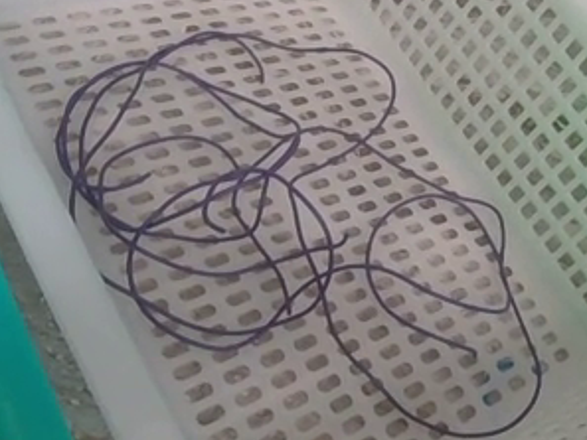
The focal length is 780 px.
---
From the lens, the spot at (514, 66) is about 14.4in away.
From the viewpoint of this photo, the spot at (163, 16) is 15.5in away.
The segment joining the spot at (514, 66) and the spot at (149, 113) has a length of 6.8in.
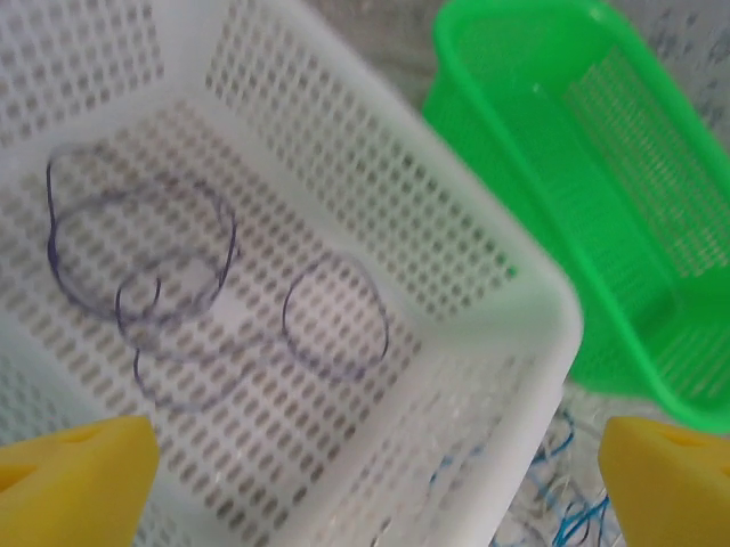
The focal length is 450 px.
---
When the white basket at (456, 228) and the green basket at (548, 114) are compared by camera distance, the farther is the green basket.
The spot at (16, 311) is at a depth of 9.3in.
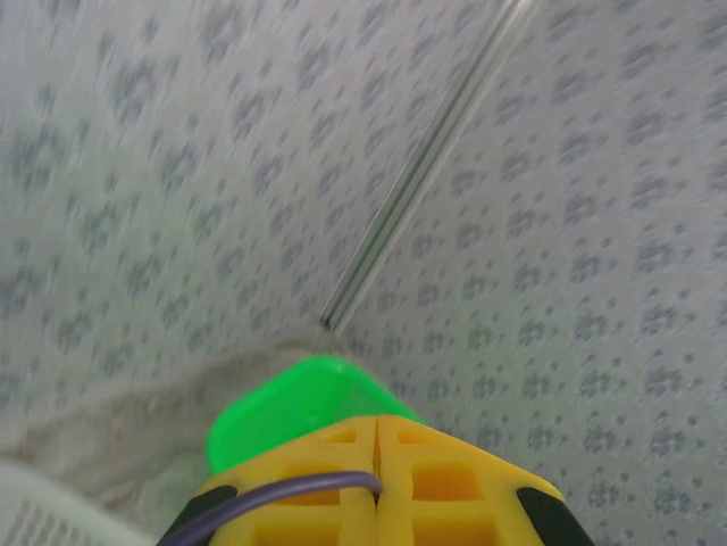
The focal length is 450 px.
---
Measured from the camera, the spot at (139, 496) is 17.8in away.
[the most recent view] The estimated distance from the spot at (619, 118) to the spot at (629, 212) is 5.0in.
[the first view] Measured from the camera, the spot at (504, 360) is 13.4in away.
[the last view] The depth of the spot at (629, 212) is 23.9in.
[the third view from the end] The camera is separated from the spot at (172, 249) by 12.8in.
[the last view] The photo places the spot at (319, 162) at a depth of 22.6in.
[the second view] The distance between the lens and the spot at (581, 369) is 14.1in.
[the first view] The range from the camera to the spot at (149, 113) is 14.1in.
